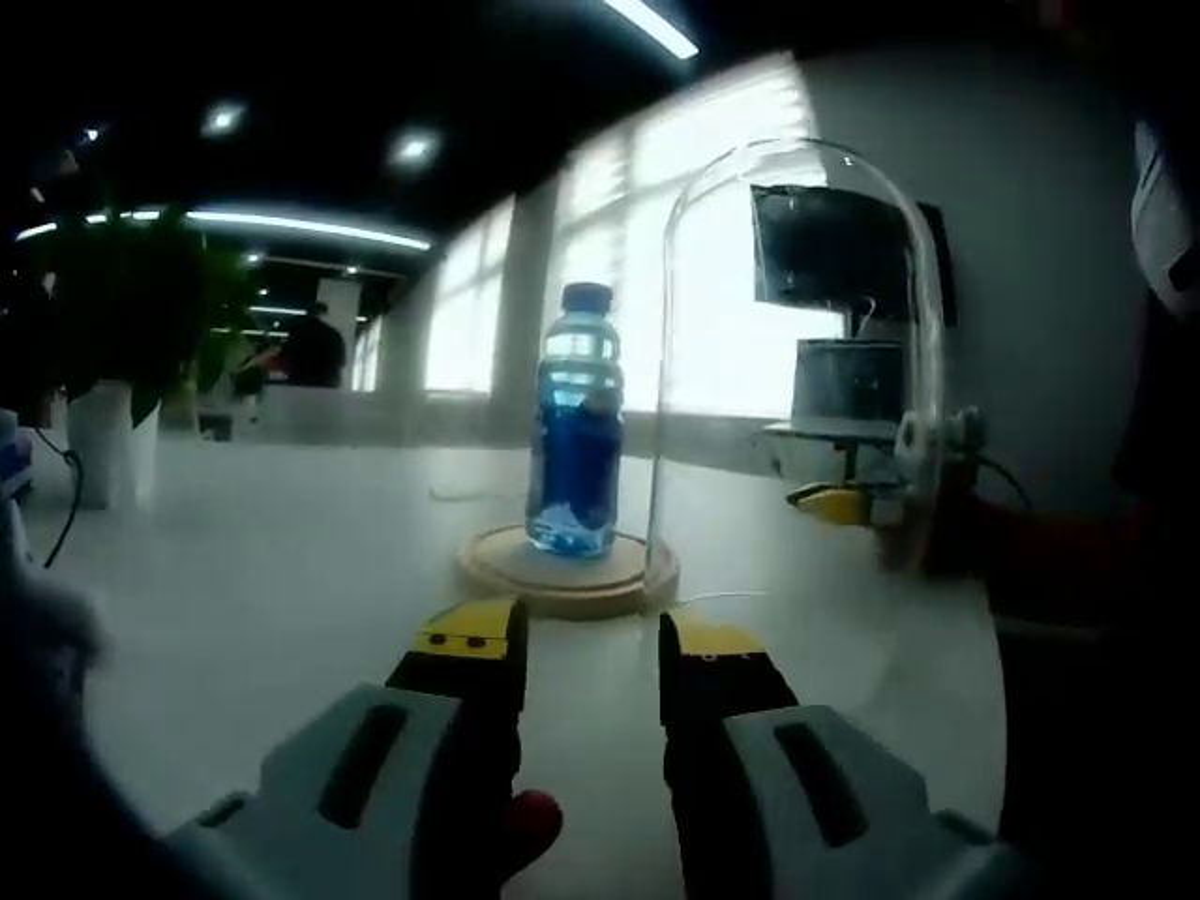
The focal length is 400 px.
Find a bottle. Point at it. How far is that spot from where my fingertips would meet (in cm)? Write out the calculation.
Where the fingertips would meet: at (601, 590), depth ≈ 12.4 cm
Bottle: at (582, 383), depth ≈ 27.9 cm
Forward = object depth - fingertip depth = 27.9 - 12.4 = 15.5 cm
Right of the fingertips ≈ -1.7 cm
Down from the fingertips ≈ -8.9 cm
Total distance = sqrt(forward^2 + right^2 + down^2) = sqrt(15.5^2 + (-1.7)^2 + (-8.9)^2) = 18.0 cm
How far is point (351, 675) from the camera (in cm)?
13.1
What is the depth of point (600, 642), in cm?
20.6
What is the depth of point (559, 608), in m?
0.230
